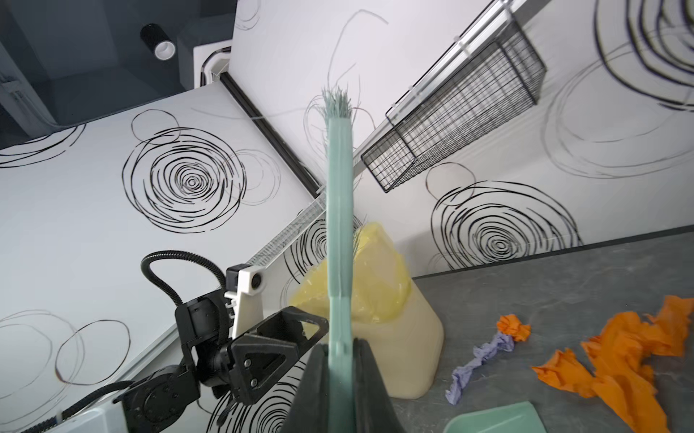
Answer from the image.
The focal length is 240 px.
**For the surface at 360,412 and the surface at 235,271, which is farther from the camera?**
the surface at 235,271

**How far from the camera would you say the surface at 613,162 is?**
40.4 cm

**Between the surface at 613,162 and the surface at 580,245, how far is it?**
16.7 cm

